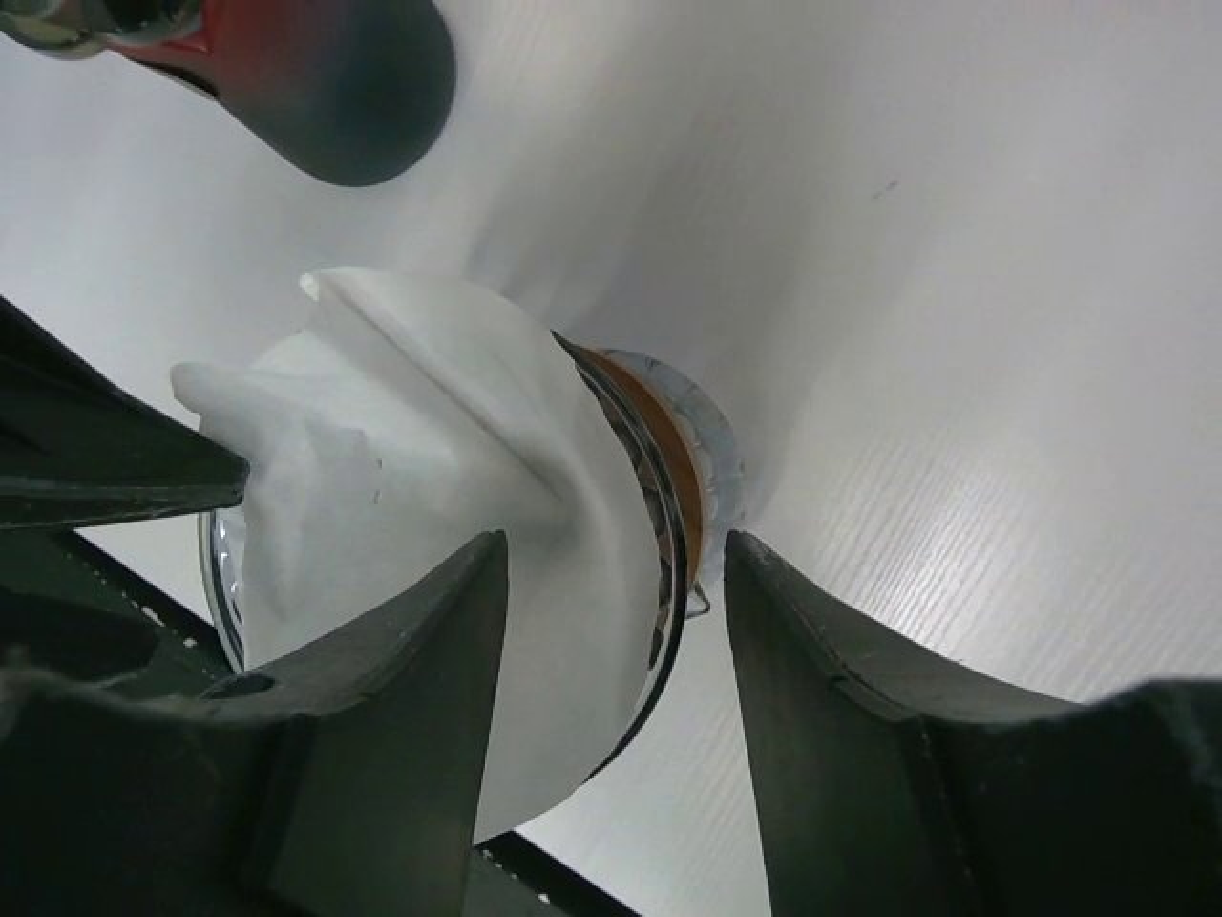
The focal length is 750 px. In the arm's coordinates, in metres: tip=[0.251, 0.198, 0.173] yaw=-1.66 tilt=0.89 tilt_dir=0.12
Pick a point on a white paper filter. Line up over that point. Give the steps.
White paper filter: pixel (426, 419)
Going straight down, the gripper lands at: (618, 545)
Error right in the image: about -0.040 m
Error up in the image: about 0.025 m
Image right, in the arm's axes = (cos(yaw), sin(yaw)) = (cos(-1.66), sin(-1.66)) = (-0.089, -0.996)
Image up, in the arm's axes = (-sin(yaw), cos(yaw)) = (0.996, -0.089)
Move = error right * image right + error up * image up = -0.040 * (-0.089, -0.996) + 0.025 * (0.996, -0.089) = (0.028, 0.038) m
New position = tip + move = (0.251, 0.198) + (0.028, 0.038) = (0.279, 0.236) m
Distance to move = sqrt(0.028^2 + 0.038^2) = 0.047 m
Already lined up (within 0.02 m)? 0.047 >= 0.02, so no
